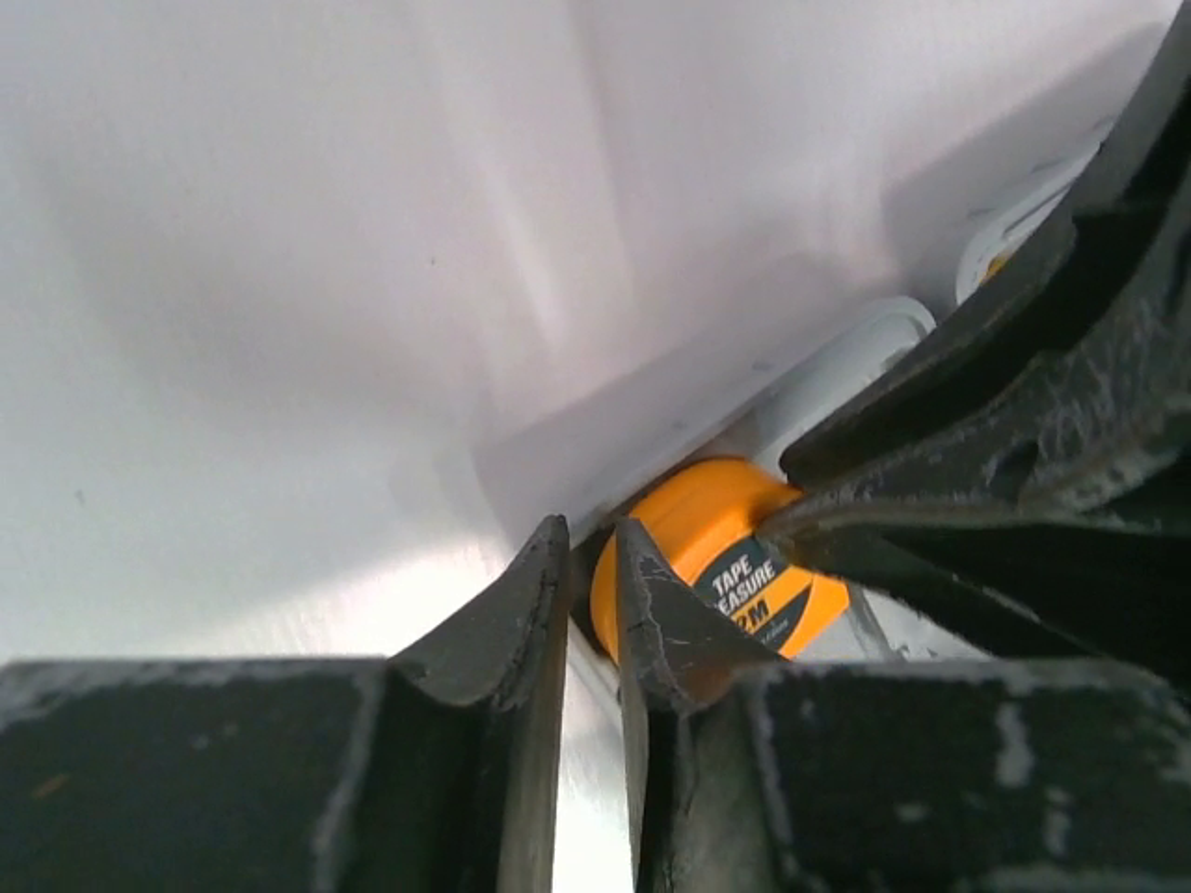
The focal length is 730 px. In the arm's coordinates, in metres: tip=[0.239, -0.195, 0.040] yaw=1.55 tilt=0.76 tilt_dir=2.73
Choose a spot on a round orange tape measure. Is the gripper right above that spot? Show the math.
Round orange tape measure: pixel (700, 516)
Where the gripper would land: (550, 503)
Gap right in the image: about 0.024 m
Gap up in the image: about 0.002 m
Image right, in the arm's axes = (cos(yaw), sin(yaw)) = (cos(1.55), sin(1.55)) = (0.021, 1.000)
Image up, in the arm's axes = (-sin(yaw), cos(yaw)) = (-1.000, 0.021)
Move = gap right * image right + gap up * image up = 0.024 * (0.021, 1.000) + 0.002 * (-1.000, 0.021) = (-0.001, 0.024) m
Target = tip + move = (0.239, -0.195) + (-0.001, 0.024) = (0.238, -0.171) m
Distance to move = sqrt((-0.001)^2 + 0.024^2) = 0.024 m
Lined up (within 0.02 m)? 0.024 >= 0.02, so no
